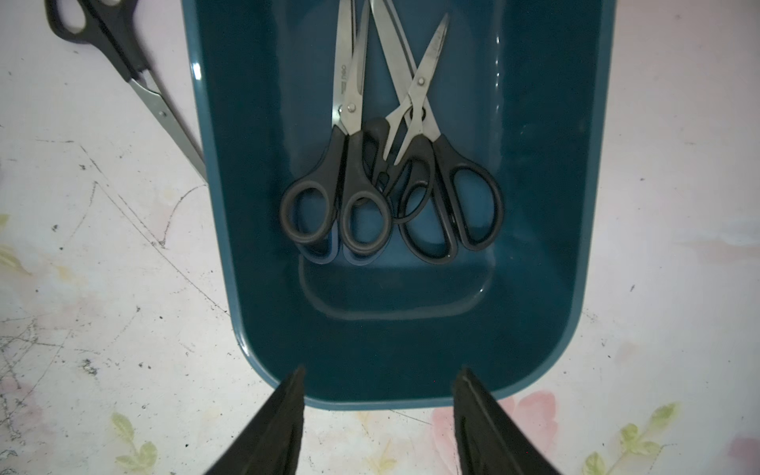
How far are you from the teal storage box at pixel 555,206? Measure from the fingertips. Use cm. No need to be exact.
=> 11 cm
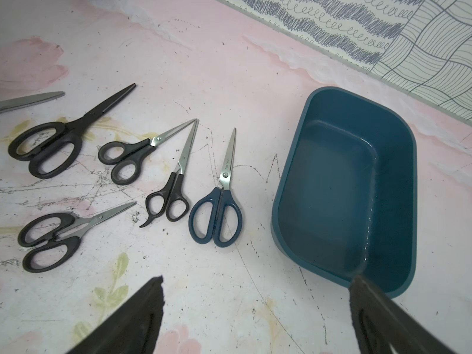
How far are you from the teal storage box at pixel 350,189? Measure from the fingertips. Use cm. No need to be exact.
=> 26 cm
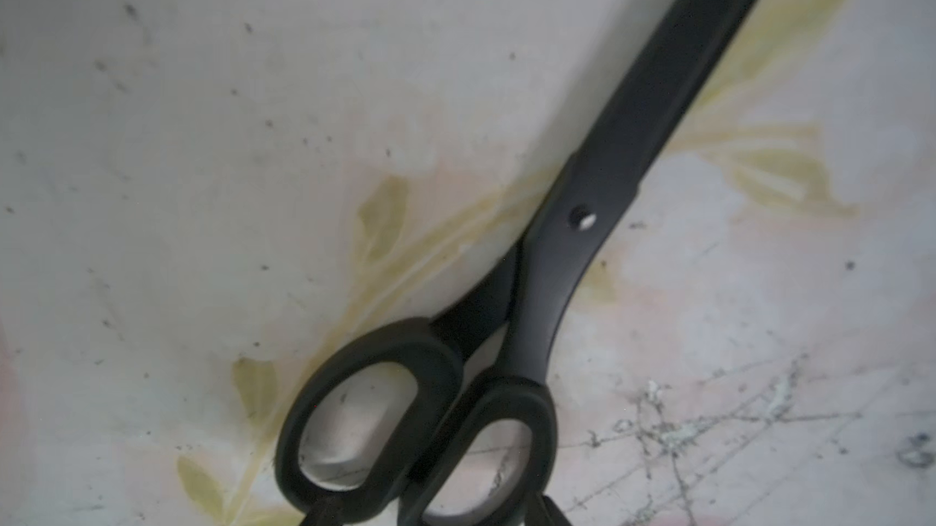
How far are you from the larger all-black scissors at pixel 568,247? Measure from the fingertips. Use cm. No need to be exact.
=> 7 cm
